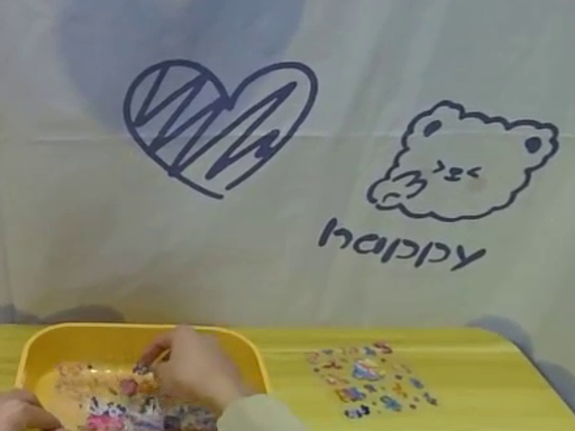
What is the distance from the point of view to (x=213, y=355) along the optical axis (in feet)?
1.928

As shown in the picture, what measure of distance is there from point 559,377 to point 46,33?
2.273ft

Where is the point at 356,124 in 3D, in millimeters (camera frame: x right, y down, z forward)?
(64, -101, 691)

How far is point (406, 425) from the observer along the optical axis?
73.3 centimetres

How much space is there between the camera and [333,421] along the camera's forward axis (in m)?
0.715

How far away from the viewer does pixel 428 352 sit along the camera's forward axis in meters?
0.858

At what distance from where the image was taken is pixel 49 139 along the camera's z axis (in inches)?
24.07

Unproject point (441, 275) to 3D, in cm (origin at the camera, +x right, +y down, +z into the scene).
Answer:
(17.3, 7.8, 85.0)

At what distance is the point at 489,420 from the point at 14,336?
1.752 feet

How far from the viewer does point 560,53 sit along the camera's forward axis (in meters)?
0.701

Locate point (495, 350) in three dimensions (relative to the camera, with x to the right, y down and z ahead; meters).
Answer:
(0.241, 0.181, 0.888)

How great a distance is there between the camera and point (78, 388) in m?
0.664

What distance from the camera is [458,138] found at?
73.7 cm

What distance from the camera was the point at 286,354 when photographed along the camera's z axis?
81.1cm

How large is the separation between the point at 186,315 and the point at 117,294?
3.63 inches
